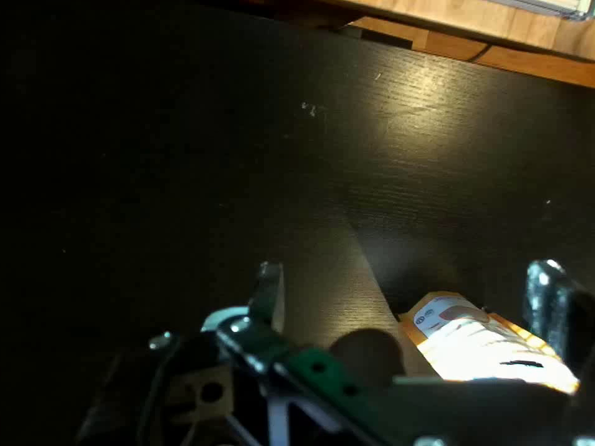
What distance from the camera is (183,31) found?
1.377 feet

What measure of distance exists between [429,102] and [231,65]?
0.206 m

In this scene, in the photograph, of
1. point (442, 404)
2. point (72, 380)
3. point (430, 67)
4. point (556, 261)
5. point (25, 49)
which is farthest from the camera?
point (556, 261)

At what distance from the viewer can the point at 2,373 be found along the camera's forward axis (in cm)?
48.8

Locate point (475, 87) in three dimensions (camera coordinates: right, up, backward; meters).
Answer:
(0.189, 0.144, -0.476)

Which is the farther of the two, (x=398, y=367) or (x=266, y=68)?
(x=398, y=367)

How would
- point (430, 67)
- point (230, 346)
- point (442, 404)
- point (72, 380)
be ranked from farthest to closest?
1. point (72, 380)
2. point (430, 67)
3. point (230, 346)
4. point (442, 404)

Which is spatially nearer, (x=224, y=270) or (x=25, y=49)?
(x=25, y=49)

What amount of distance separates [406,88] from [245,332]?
40.9cm

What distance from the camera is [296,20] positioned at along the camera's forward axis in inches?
18.26

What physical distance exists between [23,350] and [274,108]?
1.178 feet

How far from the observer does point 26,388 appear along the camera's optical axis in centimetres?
49.7

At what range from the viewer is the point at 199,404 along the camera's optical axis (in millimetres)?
115

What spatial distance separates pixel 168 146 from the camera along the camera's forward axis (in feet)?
1.466

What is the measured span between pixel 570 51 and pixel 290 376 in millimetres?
550

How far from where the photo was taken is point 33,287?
467 mm

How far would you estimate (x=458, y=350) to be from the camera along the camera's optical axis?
1.448 ft

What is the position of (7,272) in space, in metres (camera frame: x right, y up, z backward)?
(-0.282, -0.049, -0.459)

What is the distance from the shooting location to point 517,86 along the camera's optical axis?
1.584ft

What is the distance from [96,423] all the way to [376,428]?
0.051 meters

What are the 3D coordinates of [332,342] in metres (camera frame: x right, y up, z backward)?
(0.042, -0.142, -0.539)

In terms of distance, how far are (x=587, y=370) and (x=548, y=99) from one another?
49.0 centimetres

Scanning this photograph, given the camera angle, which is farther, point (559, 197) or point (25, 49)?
point (559, 197)
